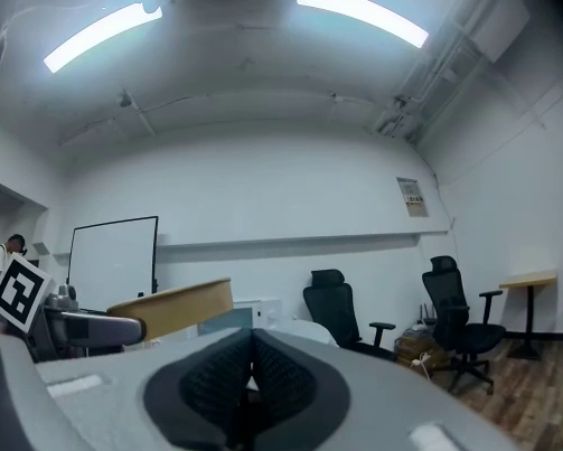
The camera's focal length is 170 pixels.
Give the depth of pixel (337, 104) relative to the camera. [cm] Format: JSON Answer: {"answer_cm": 198.1}
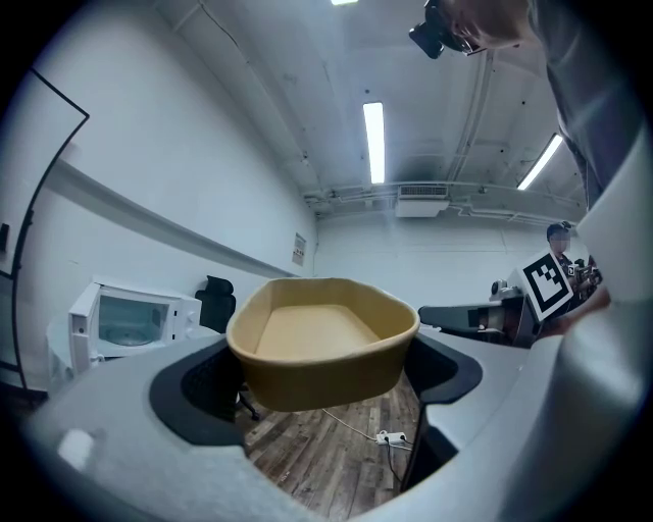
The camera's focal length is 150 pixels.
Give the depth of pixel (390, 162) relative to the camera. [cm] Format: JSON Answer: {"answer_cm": 224.8}
